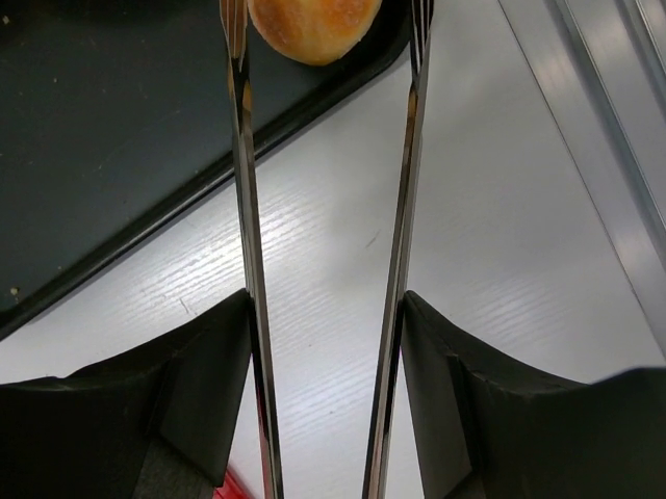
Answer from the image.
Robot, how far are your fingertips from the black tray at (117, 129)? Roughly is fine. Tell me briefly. The black tray at (117, 129) is 166mm away.
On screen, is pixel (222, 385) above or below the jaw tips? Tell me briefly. In the photo, pixel (222, 385) is below the jaw tips.
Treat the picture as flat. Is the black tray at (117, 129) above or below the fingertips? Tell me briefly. In the picture, the black tray at (117, 129) is above the fingertips.
